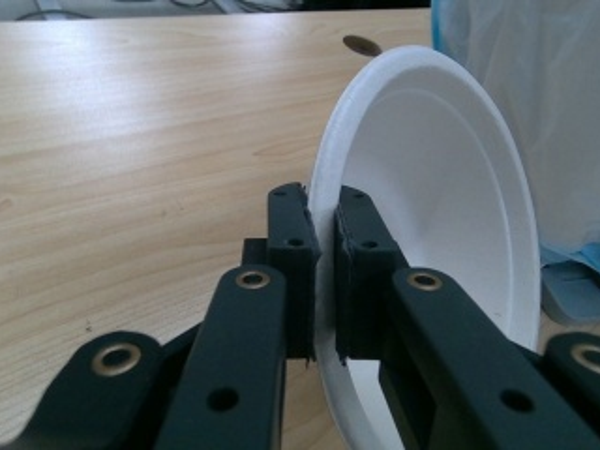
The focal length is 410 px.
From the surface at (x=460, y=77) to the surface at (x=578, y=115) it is 2 in.
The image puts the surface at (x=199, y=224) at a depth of 9 in.
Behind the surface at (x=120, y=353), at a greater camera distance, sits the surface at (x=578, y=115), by 5 in.
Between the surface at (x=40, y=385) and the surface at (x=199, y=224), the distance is 4 in.
